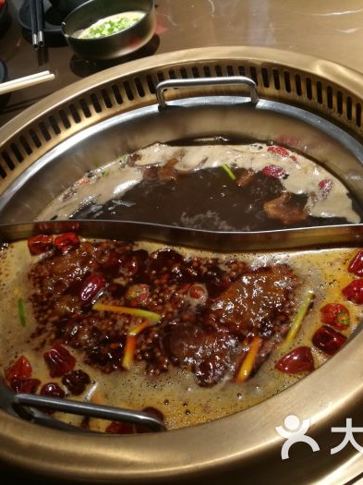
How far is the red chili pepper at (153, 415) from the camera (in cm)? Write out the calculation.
Endpoints: (153, 406), (153, 431)
Real size ≈ 1.7 cm
Apparent size = 431 − 406 = 25 px
Focal length ≈ 500 px
Distance from the camera = focal length × real size / apparent size = 500 × 1.7 / 25 = 34.0 cm
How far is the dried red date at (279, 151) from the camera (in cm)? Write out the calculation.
Endpoints: (267, 147), (289, 154)
Real size ≈ 2.4 cm
Apparent size = √((289 − 267)² + (154 − 147)²) = 23 px
Distance from the camera = focal length × real size / apparent size = 500 × 2.4 / 23 = 52.2 cm
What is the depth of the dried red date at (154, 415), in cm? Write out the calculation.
Endpoints: (153, 407), (153, 431)
Real size ≈ 1.7 cm
Apparent size = 431 − 407 = 24 px
Distance from the camera = focal length × real size / apparent size = 500 × 1.7 / 24 = 35.4 cm
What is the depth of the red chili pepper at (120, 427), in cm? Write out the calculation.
Endpoints: (106, 428), (135, 428)
Real size ≈ 2.0 cm
Apparent size = 135 − 106 = 29 px
Distance from the camera = focal length × real size / apparent size = 500 × 2.0 / 29 = 34.5 cm
